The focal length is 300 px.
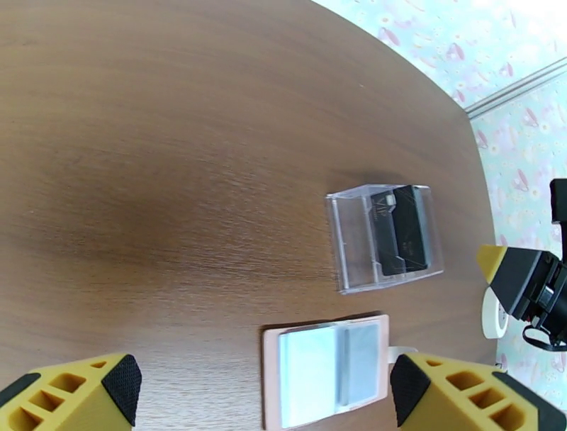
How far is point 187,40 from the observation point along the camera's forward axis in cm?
27.3

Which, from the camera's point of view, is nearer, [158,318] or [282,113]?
[158,318]

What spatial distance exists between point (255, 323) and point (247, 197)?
11.1 cm

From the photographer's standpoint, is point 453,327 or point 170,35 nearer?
point 170,35

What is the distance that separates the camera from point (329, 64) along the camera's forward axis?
1.224ft

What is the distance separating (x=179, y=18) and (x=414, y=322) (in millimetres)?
482

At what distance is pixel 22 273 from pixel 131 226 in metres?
0.10

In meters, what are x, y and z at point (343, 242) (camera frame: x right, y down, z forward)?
(0.078, 0.020, 0.308)

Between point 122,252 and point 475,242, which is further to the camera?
point 475,242

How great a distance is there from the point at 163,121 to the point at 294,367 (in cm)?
24.7

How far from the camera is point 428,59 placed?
55.1 cm

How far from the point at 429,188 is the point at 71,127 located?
0.48m

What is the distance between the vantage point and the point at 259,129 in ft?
0.95

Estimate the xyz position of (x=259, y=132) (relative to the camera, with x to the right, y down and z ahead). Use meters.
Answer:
(-0.010, -0.091, 0.289)

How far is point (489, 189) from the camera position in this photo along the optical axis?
0.65m

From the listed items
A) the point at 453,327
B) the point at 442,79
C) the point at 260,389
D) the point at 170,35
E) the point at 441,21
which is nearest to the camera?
the point at 260,389

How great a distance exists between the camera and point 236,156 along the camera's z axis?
0.27 m

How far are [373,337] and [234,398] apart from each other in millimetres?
161

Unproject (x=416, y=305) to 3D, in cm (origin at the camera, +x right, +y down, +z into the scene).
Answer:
(19.6, 10.9, 35.0)

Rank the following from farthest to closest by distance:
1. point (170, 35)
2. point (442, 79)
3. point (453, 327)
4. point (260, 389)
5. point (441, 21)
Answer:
point (442, 79)
point (441, 21)
point (453, 327)
point (170, 35)
point (260, 389)

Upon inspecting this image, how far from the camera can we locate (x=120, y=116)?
224mm

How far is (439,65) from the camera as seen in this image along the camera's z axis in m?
0.56

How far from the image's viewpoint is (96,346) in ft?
0.59
